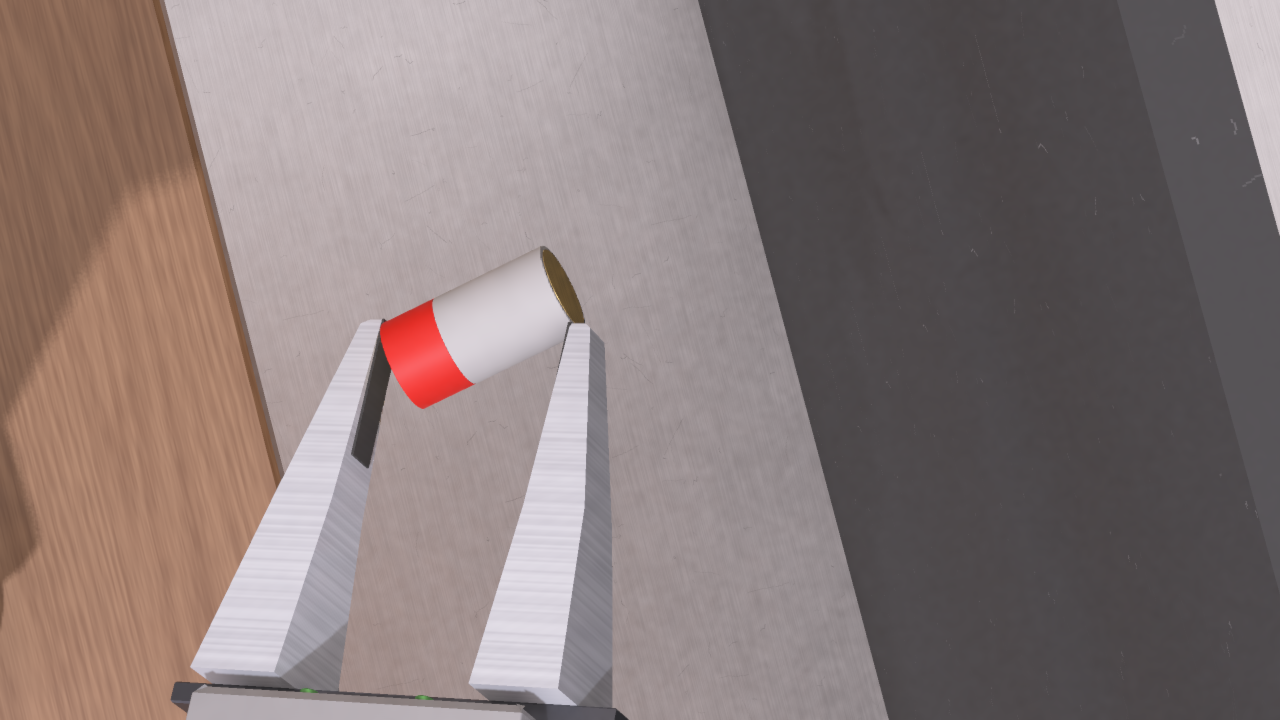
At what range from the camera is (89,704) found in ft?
4.49

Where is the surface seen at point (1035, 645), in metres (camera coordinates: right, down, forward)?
(0.130, 0.094, 1.454)

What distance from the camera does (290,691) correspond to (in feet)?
3.84

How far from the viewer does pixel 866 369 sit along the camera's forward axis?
6.102ft

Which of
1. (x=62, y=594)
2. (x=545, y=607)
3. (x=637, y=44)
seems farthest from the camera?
(x=637, y=44)

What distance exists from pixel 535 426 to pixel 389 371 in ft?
3.66

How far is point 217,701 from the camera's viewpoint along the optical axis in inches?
45.54

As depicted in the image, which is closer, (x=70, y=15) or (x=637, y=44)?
(x=70, y=15)

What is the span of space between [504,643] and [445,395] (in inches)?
3.56

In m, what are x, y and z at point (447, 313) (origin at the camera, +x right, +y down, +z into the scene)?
(-0.052, -0.013, 1.192)

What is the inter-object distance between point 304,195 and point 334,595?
3.819 ft

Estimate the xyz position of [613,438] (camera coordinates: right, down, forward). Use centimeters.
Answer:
(-1.4, 4.1, 232.7)

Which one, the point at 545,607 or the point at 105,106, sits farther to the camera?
the point at 105,106

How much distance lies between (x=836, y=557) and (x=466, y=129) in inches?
11.78

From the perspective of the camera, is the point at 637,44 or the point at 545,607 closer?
the point at 545,607

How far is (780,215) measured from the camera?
214.2 centimetres

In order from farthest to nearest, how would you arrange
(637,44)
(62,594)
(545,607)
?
(637,44) > (62,594) > (545,607)

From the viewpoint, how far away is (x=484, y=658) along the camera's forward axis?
1139mm

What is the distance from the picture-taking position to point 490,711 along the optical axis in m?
1.12

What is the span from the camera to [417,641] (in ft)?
7.60

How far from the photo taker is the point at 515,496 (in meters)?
2.32

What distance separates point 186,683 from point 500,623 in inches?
3.81

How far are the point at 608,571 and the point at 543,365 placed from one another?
3.833 ft
